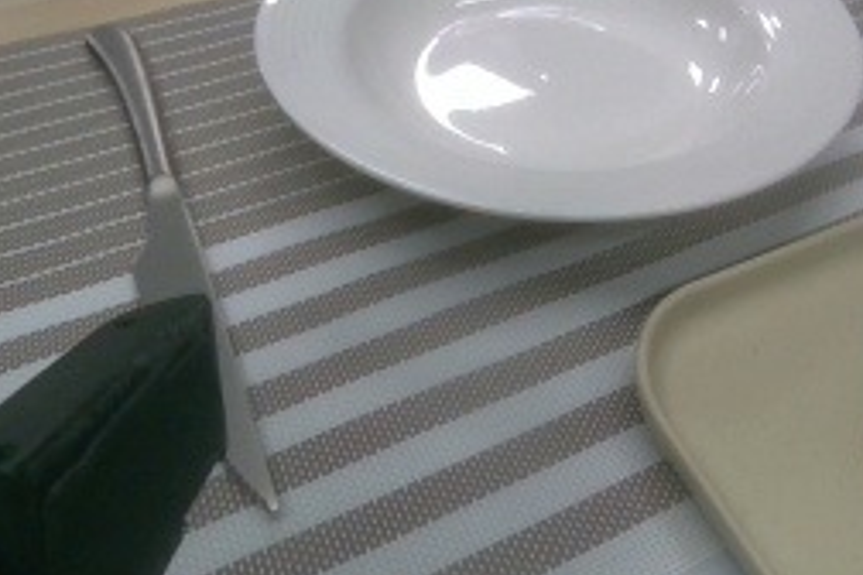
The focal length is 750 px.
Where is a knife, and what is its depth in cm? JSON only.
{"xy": [169, 268], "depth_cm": 22.8}
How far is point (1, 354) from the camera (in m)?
0.209
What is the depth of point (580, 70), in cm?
29.1
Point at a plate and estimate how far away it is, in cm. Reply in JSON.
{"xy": [559, 53], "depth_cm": 29.9}
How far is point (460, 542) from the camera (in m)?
0.177
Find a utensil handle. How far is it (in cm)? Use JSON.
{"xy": [111, 42], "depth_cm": 30.2}
